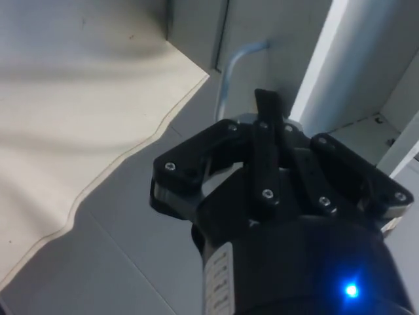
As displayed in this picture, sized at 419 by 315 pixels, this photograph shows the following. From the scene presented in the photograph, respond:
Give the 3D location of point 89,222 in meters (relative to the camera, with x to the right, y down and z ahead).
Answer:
(-0.399, 0.189, 1.313)

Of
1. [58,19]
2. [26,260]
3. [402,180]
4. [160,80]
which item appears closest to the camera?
[58,19]

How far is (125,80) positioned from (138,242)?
801 millimetres

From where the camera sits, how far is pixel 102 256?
4.141ft

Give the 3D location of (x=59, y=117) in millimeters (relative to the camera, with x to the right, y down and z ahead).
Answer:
(-193, -59, 510)

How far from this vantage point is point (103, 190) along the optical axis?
1343 millimetres

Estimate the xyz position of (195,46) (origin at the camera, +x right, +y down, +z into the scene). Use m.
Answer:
(-0.020, -0.152, 0.514)

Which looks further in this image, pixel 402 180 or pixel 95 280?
pixel 95 280

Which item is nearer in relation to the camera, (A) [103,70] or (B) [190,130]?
(A) [103,70]

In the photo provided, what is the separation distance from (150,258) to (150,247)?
0.032m

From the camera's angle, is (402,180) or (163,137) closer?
(402,180)

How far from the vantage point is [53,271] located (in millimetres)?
1260

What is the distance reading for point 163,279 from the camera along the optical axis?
1.213m

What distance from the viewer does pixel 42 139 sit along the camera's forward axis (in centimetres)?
51.5

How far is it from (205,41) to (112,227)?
3.049ft

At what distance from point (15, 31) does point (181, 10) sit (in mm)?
196

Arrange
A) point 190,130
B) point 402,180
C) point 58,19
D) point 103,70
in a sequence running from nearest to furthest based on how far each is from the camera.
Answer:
point 58,19
point 103,70
point 402,180
point 190,130

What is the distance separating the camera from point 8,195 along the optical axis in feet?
1.759

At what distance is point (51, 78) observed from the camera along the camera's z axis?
18.20 inches

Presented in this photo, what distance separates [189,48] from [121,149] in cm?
21.4

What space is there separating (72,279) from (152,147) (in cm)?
48.6

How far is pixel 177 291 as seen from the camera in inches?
47.16

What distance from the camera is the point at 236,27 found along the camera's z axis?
0.449 m
